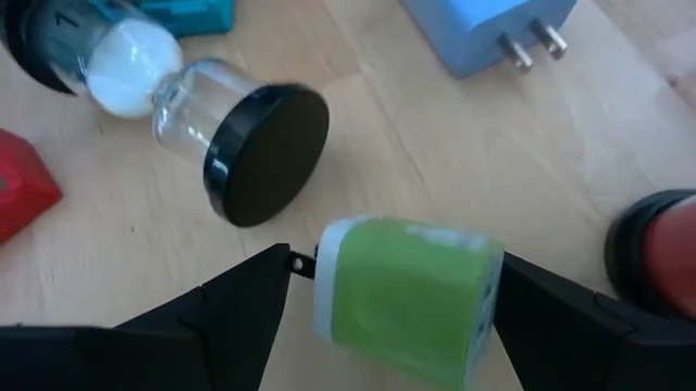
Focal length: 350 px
Suppose someone stood far beyond both objects, looking straight back toward the camera. Which would be farther from them, the small green charger block @ column 408, row 299 or the blue plug block @ column 485, row 32?
=> the small green charger block
Which side, left or right, should the arm veer to deliberately nudge the blue plug block @ column 485, row 32?
=> right
For someone facing the lens head-on, which arm, left or right, would have to reach across their body to touch the blue plug block @ column 485, row 32?
=> right
Viewed upside down, would the small green charger block @ column 408, row 299 look higher in the photo than the blue plug block @ column 485, row 32?
=> yes
